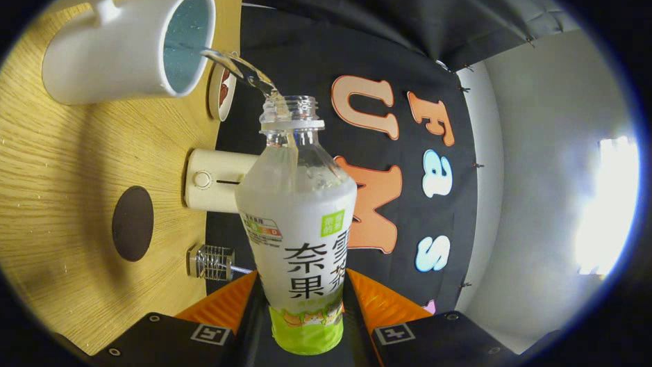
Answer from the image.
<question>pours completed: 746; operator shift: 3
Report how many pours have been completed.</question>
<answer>746 pours have been completed.</answer>
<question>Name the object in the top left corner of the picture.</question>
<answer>A white mug</answer>
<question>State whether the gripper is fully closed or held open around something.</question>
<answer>Held open around something</answer>
<question>I'd like to know which is nearer the camera: the spot at pixel (x=319, y=284) or the spot at pixel (x=351, y=140).</question>
<answer>The spot at pixel (x=319, y=284)</answer>
<question>Report the point-to-point distance between the spot at pixel (x=350, y=111) and the bottle seen at (x=299, y=224). Say it as you would aloud.</question>
<answer>Seventy-three centimetres</answer>
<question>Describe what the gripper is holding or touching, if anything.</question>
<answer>The gripper is holding a clear plastic bottle with a white and green label.</answer>
